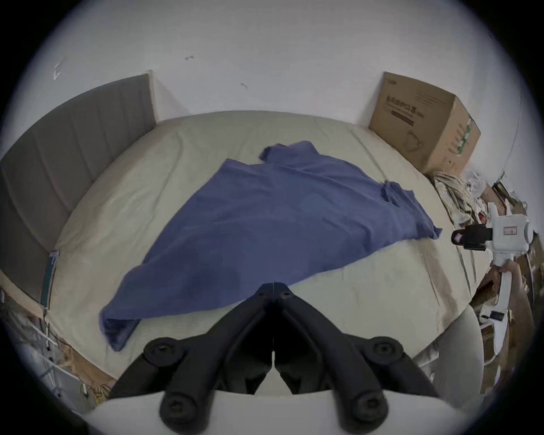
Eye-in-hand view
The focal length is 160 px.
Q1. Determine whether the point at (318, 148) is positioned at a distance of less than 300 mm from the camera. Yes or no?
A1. no

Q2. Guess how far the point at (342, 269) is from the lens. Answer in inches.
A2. about 8.9 in

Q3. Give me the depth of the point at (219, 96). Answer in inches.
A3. about 29.6 in

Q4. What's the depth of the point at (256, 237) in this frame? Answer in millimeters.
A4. about 230 mm

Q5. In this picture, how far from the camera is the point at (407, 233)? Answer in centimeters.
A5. about 27.5 cm

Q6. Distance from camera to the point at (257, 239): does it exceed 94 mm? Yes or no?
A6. yes

